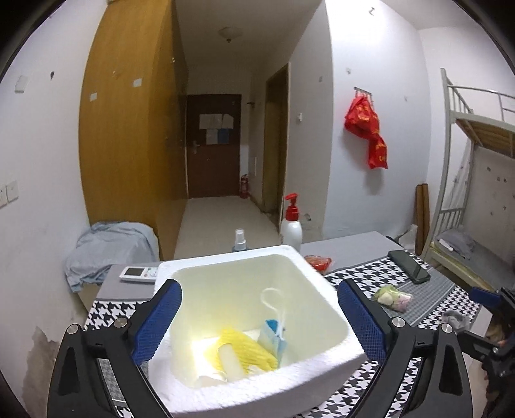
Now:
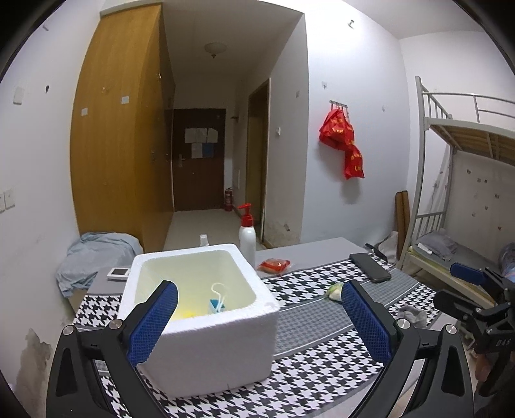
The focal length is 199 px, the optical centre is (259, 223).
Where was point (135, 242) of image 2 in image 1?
[149, 232]
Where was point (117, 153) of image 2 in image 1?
[130, 139]
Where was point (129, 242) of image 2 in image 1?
[142, 231]
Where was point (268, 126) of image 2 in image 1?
[288, 111]
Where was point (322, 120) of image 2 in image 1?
[347, 107]
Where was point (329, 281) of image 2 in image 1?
[373, 281]
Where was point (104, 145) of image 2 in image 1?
[115, 130]
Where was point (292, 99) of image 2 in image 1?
[315, 84]
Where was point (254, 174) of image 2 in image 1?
[271, 161]
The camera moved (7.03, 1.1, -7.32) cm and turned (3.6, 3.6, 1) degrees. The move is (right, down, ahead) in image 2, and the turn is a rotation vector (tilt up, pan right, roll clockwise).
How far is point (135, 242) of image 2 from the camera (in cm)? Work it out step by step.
Match in image 1: (149, 232)
Lens distortion: too large to triangulate
Estimated depth ≈ 123.4 cm
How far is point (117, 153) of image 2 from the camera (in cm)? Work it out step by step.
Match in image 1: (130, 139)
Lens distortion: too large to triangulate
Estimated depth ≈ 106.6 cm
